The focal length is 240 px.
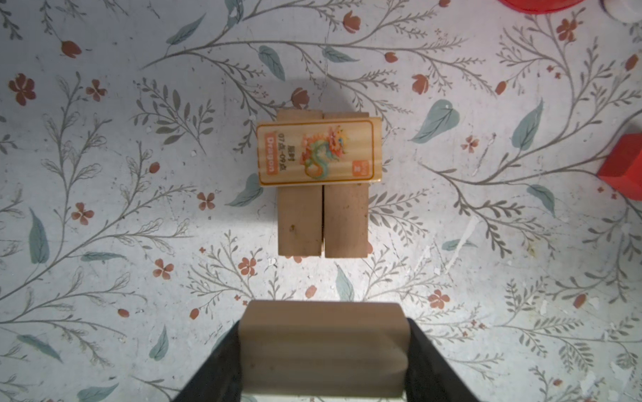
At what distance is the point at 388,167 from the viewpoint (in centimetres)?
15.8

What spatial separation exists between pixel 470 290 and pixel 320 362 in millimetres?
134

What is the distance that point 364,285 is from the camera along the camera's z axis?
0.551ft

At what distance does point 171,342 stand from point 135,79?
6.61 inches

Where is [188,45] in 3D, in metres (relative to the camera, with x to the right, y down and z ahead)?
(-0.083, -0.091, 0.148)

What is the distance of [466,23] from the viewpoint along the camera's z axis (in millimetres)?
147

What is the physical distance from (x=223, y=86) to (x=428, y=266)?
0.18 meters

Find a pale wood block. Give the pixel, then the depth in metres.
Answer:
(323, 355), 0.086 metres

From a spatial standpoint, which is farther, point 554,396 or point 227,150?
point 554,396

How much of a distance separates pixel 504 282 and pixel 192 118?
23.7cm

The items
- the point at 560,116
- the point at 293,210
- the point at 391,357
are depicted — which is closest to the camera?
the point at 391,357

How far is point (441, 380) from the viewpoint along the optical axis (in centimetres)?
6.5

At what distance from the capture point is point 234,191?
0.523 ft

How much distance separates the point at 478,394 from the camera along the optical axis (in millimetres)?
179

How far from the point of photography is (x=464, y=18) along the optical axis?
0.15m

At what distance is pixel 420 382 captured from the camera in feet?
0.25

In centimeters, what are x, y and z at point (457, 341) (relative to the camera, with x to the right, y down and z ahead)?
(9.9, 9.5, 17.4)

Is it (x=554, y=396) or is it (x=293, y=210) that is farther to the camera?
(x=554, y=396)

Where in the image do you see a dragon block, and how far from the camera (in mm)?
[318, 151], 113 mm
